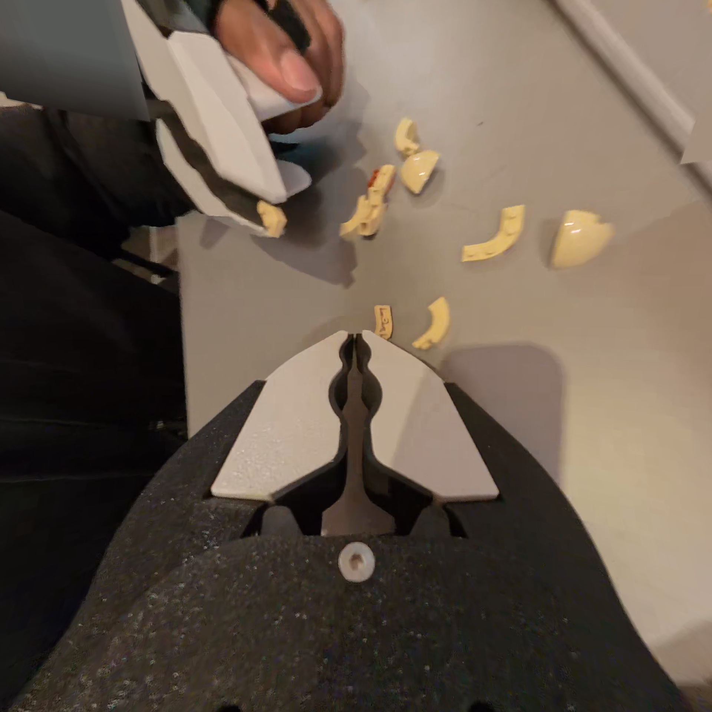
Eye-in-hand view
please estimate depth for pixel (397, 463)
Close to 7.0cm.
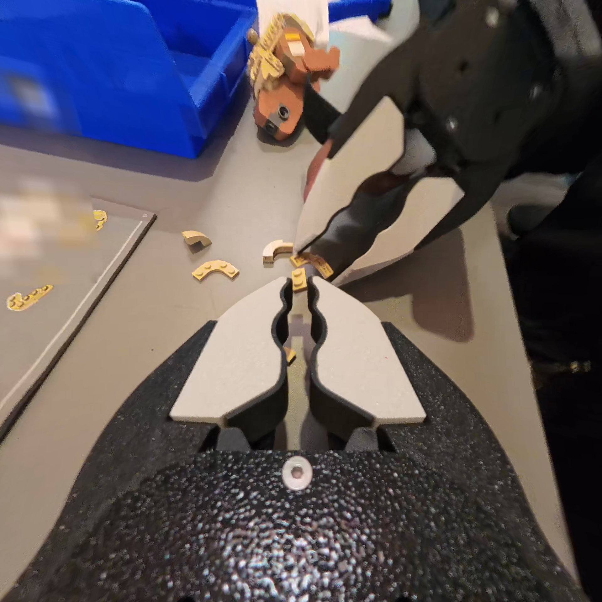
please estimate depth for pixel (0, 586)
Close to 10.9cm.
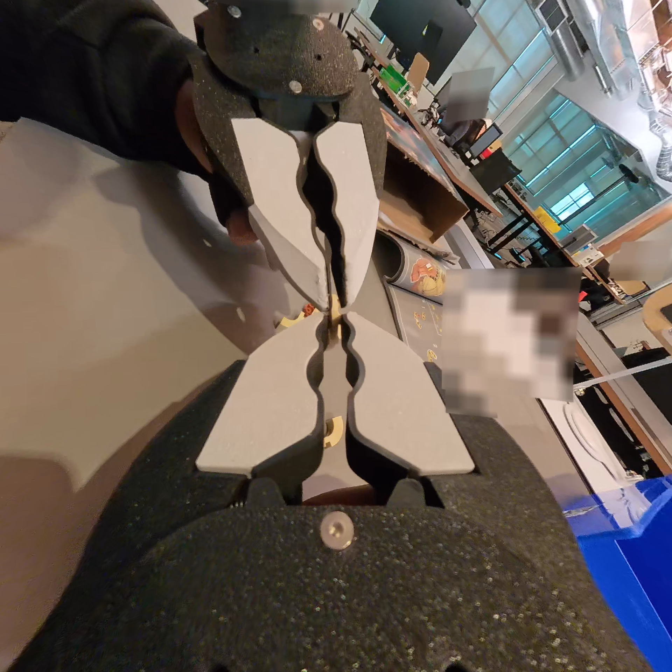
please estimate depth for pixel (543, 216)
Close to 397.5cm.
